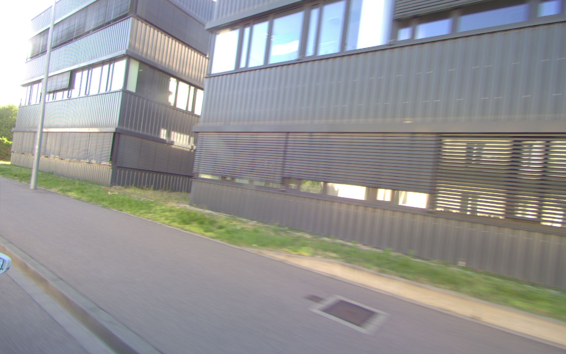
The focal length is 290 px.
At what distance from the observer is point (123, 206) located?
927cm

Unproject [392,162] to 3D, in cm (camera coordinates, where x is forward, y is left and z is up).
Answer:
(637, -237, 47)

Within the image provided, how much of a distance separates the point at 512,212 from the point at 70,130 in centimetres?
2007

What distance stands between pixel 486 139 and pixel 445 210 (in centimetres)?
209

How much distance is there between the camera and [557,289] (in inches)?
188

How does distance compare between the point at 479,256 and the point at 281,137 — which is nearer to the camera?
the point at 479,256

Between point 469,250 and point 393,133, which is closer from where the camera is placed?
point 469,250

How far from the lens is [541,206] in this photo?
5.06 meters

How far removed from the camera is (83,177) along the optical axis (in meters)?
15.4

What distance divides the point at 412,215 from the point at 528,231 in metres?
1.90

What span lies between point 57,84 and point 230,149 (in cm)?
1627

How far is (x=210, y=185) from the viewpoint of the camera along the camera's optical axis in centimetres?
975

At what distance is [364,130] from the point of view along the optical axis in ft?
21.9

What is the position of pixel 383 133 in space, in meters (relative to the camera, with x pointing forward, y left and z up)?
(6.53, -2.24, 1.12)

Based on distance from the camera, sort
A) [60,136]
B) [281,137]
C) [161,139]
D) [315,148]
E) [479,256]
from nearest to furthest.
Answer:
[479,256] < [315,148] < [281,137] < [161,139] < [60,136]

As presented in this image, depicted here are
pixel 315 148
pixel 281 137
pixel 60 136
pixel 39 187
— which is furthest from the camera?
pixel 60 136

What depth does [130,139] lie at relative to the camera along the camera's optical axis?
46.4ft

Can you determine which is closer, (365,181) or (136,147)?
(365,181)

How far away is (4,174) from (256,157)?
655 inches

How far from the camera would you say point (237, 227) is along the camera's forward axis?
755 centimetres

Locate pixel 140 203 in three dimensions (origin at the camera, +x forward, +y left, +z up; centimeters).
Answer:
(989, 488, -60)

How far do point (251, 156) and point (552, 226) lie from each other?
683cm

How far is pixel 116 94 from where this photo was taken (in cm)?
1398
